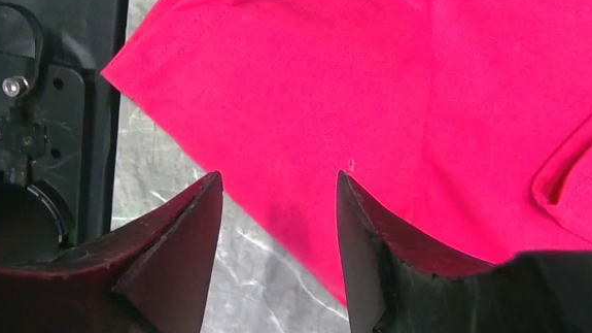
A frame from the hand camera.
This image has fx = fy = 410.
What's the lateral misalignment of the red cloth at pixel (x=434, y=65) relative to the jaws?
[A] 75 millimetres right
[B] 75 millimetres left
[A]
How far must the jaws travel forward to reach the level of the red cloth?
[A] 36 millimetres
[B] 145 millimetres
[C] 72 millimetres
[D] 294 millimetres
[C]
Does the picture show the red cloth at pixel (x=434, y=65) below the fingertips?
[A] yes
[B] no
[B]
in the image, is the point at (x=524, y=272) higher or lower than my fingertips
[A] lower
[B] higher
[A]
